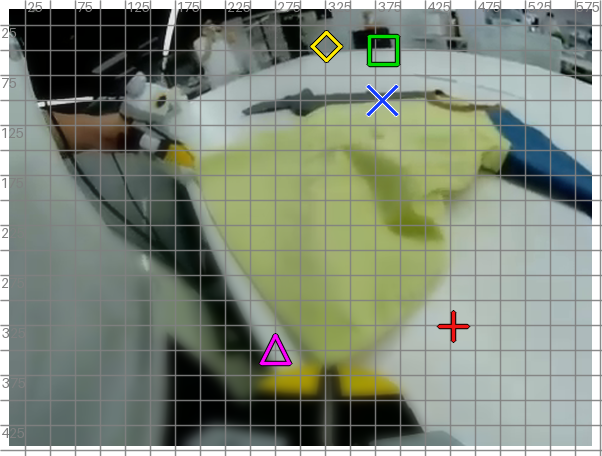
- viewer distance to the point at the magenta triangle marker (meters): 0.143
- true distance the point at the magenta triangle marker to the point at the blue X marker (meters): 0.421
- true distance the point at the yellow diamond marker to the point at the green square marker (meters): 0.748
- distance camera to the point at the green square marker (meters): 1.102
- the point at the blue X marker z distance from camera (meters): 0.410
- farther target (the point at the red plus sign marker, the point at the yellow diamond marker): point at the yellow diamond marker
